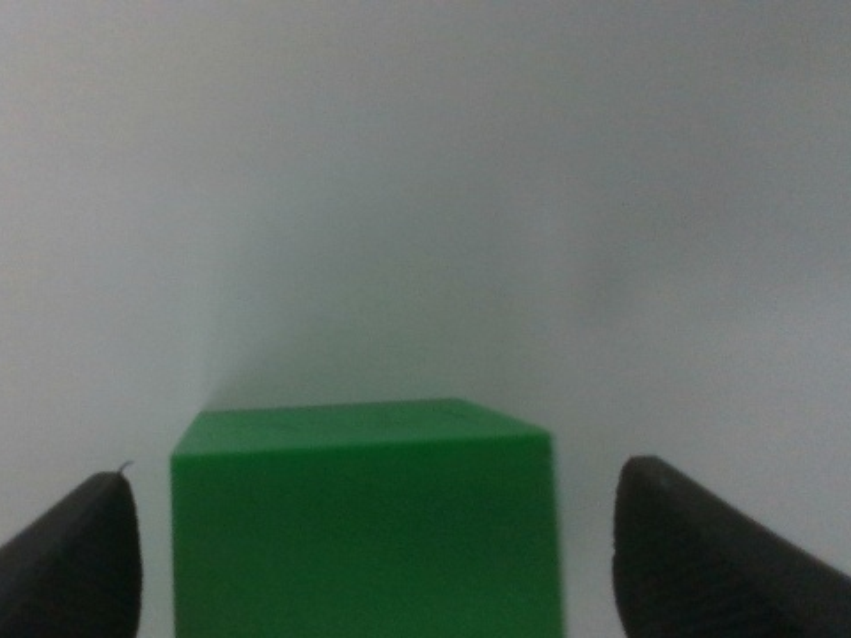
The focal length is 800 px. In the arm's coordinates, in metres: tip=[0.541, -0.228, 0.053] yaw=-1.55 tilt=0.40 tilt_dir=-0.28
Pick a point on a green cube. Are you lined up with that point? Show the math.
Green cube: pixel (369, 520)
Going straight down, the gripper lands at: (385, 515)
Error right in the image: about -0.004 m
Error up in the image: about 0.001 m
Image right, in the arm's axes = (cos(yaw), sin(yaw)) = (cos(-1.55), sin(-1.55)) = (0.021, -1.000)
Image up, in the arm's axes = (-sin(yaw), cos(yaw)) = (1.000, 0.021)
Move = error right * image right + error up * image up = -0.004 * (0.021, -1.000) + 0.001 * (1.000, 0.021) = (0.001, 0.004) m
Target = tip + move = (0.541, -0.228) + (0.001, 0.004) = (0.542, -0.224) m
Distance to move = sqrt(0.001^2 + 0.004^2) = 0.004 m
Lined up (within 0.02 m)? 0.004 < 0.02, so yes
